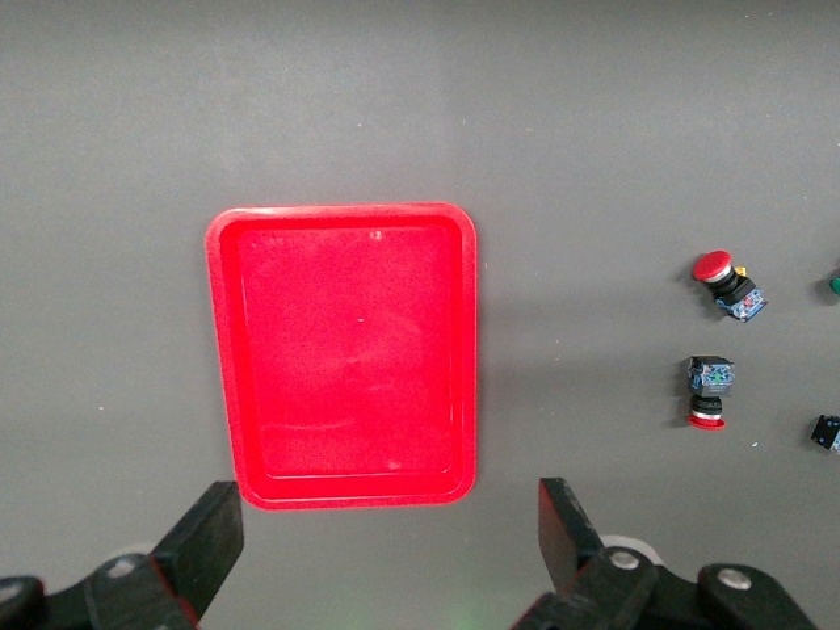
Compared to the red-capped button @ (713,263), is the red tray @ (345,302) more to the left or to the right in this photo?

left

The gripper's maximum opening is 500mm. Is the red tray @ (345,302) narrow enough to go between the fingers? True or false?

true

